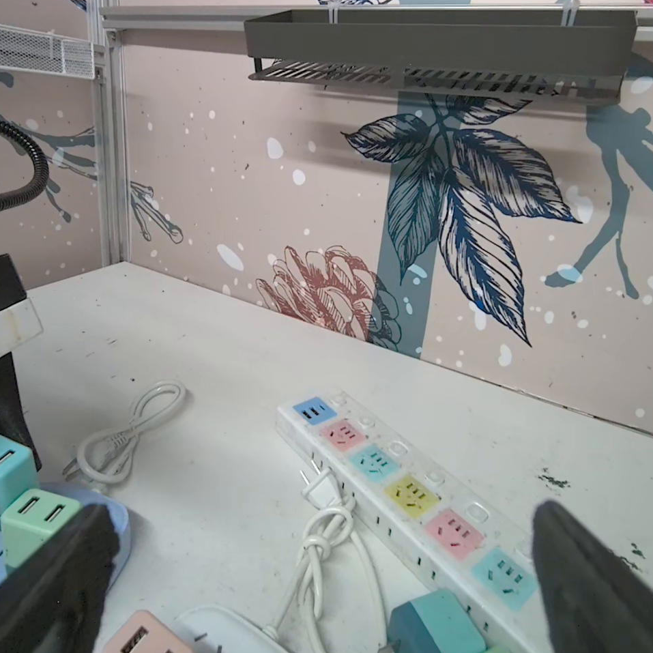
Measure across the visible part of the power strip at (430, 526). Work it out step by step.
True size ≈ 8.1 cm
Endpoints: (401, 559), (468, 486)
Size in the image = √((468 - 401)² + (559 - 486)²) = 99 px
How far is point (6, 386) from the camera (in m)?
0.298
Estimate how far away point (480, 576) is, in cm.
31.3
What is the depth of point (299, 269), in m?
0.767
